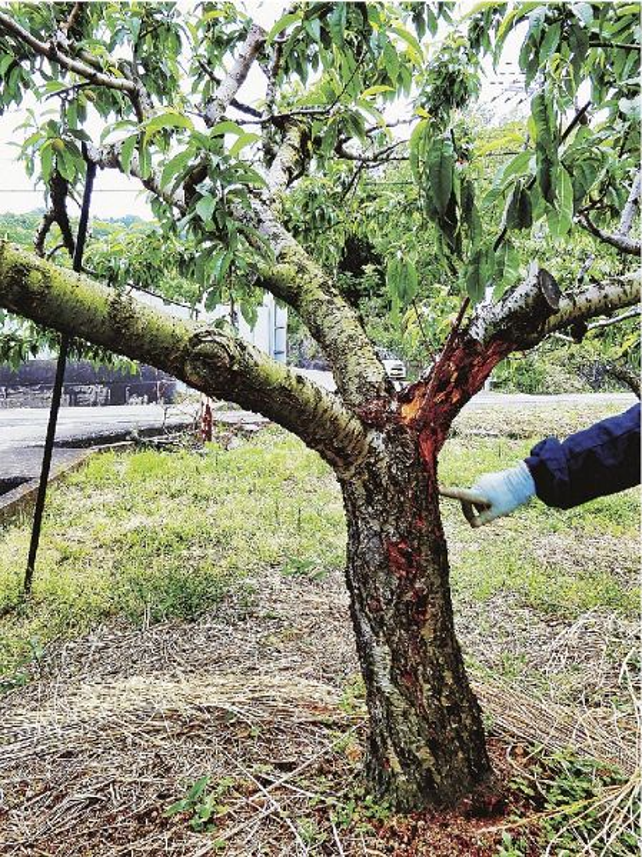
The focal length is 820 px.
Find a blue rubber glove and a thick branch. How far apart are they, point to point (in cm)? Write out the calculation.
Blue rubber glove: at (494, 494), depth: about 131.6 cm
Thick branch: at (322, 312), depth: about 147.0 cm
Difference in the image plane: about 41.7 cm
Depth difference = 147.0 - 131.6 = 15.4 cm
Straight-line distance = sqrt(difference in the image plane^2 + depth difference^2) = sqrt(41.7^2 + 15.4^2) = 44.5 cm
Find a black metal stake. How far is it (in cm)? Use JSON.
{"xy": [55, 393], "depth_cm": 220.3}
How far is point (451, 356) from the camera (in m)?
1.32
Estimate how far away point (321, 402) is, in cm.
117.7
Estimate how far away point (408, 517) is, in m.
1.29
